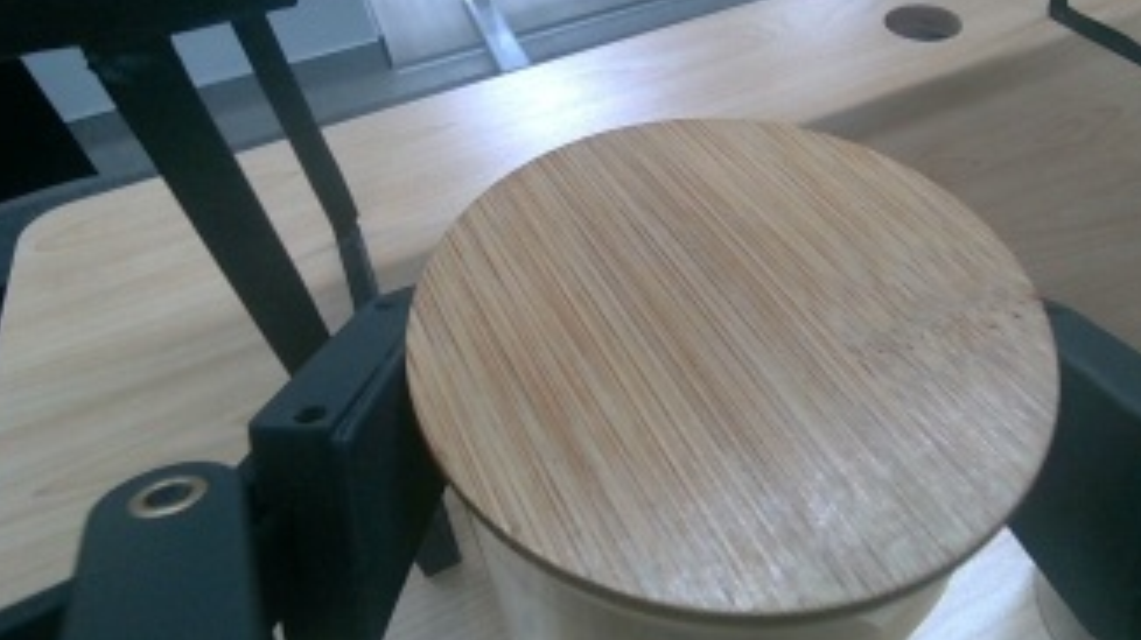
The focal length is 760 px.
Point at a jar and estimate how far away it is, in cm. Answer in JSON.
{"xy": [726, 389], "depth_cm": 6.3}
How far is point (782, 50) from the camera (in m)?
0.48
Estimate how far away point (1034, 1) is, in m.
0.51
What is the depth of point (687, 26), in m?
0.52
